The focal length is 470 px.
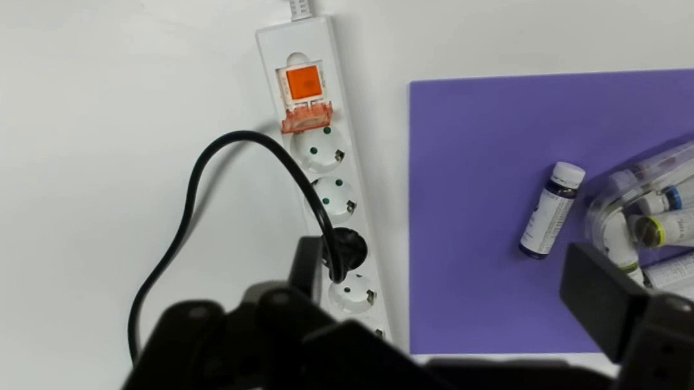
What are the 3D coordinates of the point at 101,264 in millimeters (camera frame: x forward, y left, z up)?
(429, 222, -63)

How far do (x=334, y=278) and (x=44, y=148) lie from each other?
10.20 inches

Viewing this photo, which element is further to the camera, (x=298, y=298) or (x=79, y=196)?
(x=79, y=196)

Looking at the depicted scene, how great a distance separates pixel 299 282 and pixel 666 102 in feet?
1.138

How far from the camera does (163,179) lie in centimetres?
39.5

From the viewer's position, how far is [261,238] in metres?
0.411

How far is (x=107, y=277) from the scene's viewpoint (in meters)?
0.434

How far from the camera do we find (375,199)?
392mm

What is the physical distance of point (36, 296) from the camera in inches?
17.58

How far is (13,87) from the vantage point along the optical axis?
37.1cm

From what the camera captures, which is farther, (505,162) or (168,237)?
(168,237)

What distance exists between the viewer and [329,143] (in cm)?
35.3

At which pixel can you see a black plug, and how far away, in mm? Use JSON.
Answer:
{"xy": [350, 248], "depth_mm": 374}

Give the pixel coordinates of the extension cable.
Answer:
(297, 41)

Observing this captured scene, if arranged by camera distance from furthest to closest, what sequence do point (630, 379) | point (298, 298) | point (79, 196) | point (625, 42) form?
point (79, 196) > point (625, 42) > point (298, 298) > point (630, 379)

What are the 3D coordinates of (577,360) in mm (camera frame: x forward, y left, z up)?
(441, -220, -158)

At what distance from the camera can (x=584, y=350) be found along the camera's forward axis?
0.436m

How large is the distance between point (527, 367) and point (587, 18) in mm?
315

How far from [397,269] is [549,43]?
0.216 metres
